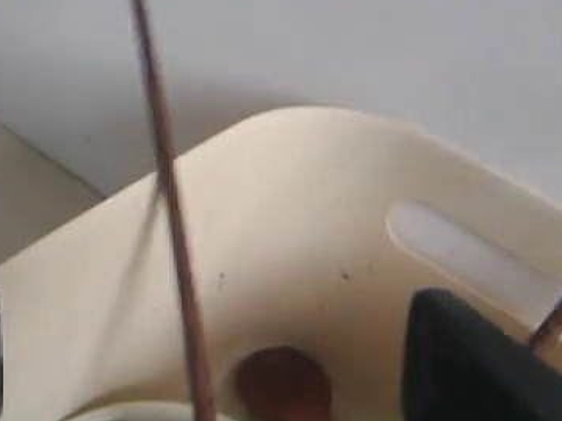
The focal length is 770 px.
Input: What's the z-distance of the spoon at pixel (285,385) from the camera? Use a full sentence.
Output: From the look of it, the spoon at pixel (285,385) is 36.6 centimetres from the camera.
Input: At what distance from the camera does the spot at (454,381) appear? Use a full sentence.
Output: In this image, the depth of the spot at (454,381) is roughly 10.5 centimetres.
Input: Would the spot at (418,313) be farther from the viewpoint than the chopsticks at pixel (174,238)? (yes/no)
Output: No
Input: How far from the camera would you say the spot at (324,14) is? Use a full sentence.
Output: In camera coordinates, the spot at (324,14) has a depth of 29.5 centimetres.
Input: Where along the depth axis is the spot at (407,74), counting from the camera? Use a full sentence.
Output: The spot at (407,74) sits 28.8 centimetres from the camera.
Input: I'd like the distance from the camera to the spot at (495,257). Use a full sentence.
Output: The distance between the camera and the spot at (495,257) comes out to 30.1 centimetres.
